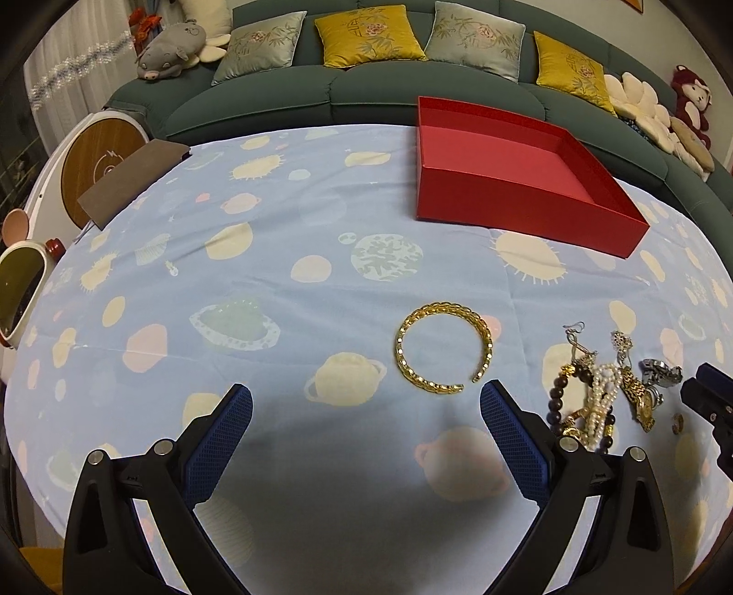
Input: At what distance from the camera does the point at (430, 98) appear? Round it. Use a full sentence.
Output: From where the picture was taken, the point at (430, 98) is about 31 cm away.
Input: Let me know the depth of the point at (178, 242). Round it. Use a full sentence.
Output: In this image, the depth of the point at (178, 242) is roughly 23 cm.
Input: Which has the larger distance to the camera, the point at (396, 494) or the point at (265, 390)? Use a full sentence.
Output: Of the two, the point at (396, 494) and the point at (265, 390), the farther is the point at (265, 390).
Input: Estimate the true distance between the point at (314, 170) and the point at (591, 321). Round it. Use a full sentence.
Output: distance from the point at (314, 170) to the point at (591, 321) is roughly 30 cm
Input: I need the actual distance from the point at (178, 242) to the point at (270, 472), not the on-screen one. Round it. Use a full sentence.
Output: The point at (270, 472) lies at a distance from the point at (178, 242) of about 22 cm.
Input: Tell me: the point at (270, 472) or the point at (591, 321), which is nearer the camera? Use a full sentence.
Output: Between the point at (270, 472) and the point at (591, 321), the lens is nearest to the point at (270, 472).
Input: Using depth, how far is the point at (265, 390) from the point at (396, 494)? Round it. Use a full sentence.
Output: The estimated distance from the point at (396, 494) to the point at (265, 390) is 9 cm.
